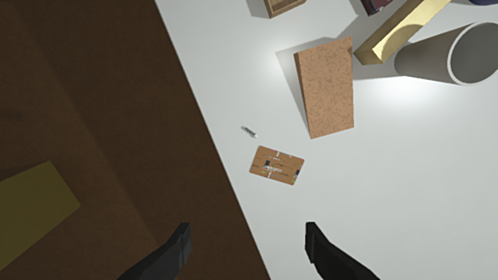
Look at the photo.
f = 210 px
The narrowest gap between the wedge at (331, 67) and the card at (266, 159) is 3.7 cm.
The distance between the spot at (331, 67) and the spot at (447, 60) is 12.1 cm.
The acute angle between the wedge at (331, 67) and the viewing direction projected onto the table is 12°.
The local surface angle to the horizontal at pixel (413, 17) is 1°.
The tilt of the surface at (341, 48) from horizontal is 12°.
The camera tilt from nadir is 18°.
